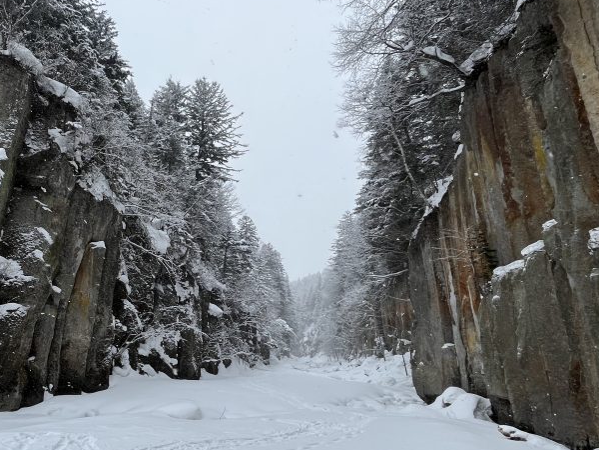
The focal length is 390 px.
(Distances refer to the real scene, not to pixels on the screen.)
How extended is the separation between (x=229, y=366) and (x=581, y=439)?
19.8 metres

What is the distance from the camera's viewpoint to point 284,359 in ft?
159

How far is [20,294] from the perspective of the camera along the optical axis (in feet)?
24.9

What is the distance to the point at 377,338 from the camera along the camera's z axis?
3359 cm

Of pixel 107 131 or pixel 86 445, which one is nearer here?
pixel 86 445

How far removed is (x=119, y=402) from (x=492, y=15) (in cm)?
1374

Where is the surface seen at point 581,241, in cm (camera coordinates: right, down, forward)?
(416, 26, 703)

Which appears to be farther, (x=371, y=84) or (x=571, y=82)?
(x=371, y=84)

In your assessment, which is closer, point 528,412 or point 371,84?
point 528,412

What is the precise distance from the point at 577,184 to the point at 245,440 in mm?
6757

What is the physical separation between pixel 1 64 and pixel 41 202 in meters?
3.41

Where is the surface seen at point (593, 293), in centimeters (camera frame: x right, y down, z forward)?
(425, 104, 692)

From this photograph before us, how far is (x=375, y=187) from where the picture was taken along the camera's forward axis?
21.1m

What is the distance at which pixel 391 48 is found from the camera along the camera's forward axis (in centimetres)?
1109

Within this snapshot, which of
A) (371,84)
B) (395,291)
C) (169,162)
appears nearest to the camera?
(371,84)

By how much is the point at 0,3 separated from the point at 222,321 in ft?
59.7

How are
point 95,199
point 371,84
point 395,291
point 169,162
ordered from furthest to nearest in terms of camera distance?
point 395,291 > point 169,162 > point 371,84 > point 95,199

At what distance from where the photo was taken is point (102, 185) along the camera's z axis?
11244mm

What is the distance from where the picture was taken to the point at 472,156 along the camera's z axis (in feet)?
37.8

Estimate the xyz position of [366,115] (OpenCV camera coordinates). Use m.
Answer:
(2.41, -4.31, 16.22)

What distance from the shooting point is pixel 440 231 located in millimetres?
14492

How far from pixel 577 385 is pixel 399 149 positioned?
1092cm

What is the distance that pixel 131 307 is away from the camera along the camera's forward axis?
14.0 meters
